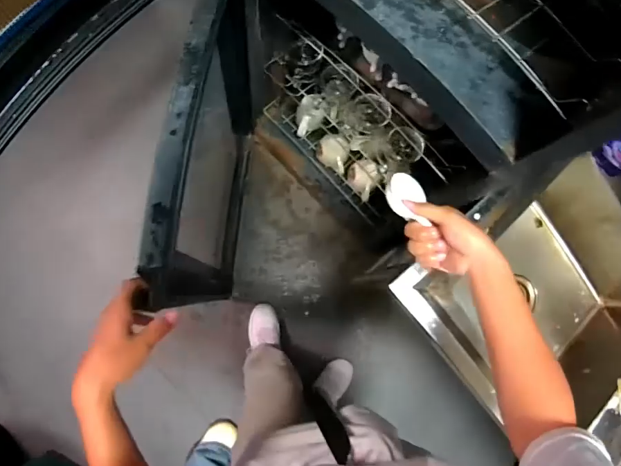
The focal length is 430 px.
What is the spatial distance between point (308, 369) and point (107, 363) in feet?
3.366

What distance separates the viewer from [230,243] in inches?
49.54

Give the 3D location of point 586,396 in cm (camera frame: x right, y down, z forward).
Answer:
(56.3, 31.5, 68.9)

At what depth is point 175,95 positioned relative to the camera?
487 mm

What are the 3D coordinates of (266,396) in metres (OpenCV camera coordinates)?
(-0.091, 0.326, 0.812)

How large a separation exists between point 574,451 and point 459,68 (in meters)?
0.440

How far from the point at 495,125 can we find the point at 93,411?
54.3 cm

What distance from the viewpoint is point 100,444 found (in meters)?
0.347

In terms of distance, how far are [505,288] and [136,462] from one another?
0.440 meters

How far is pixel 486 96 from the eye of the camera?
476 millimetres

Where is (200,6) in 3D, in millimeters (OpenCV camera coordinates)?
(-149, -311, 508)

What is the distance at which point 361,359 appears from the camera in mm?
1345

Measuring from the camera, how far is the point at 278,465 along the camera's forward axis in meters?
0.497

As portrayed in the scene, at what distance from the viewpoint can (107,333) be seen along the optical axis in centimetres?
39.7

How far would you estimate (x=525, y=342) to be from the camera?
1.330 ft

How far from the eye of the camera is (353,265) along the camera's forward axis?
4.421 feet
